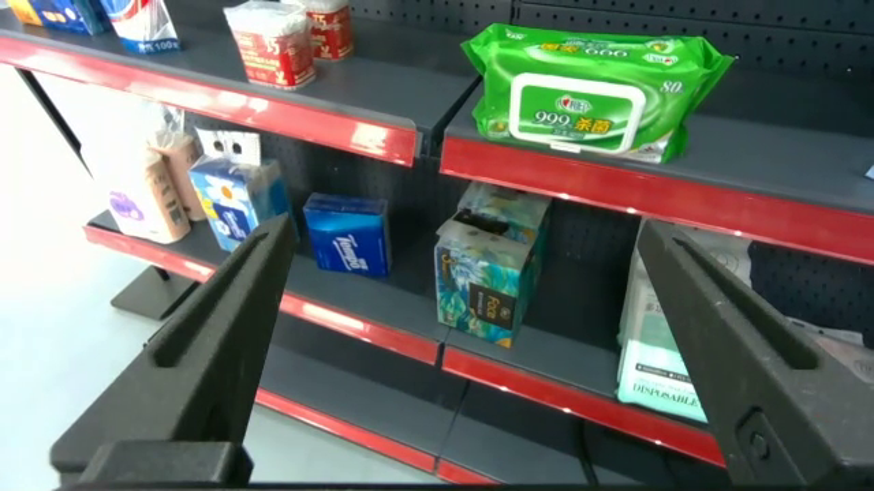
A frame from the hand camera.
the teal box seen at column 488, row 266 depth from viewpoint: 25.0 in
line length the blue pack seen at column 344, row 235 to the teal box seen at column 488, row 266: 11.9 in
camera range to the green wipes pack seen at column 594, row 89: 15.1 in
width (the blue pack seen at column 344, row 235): 5.9 in
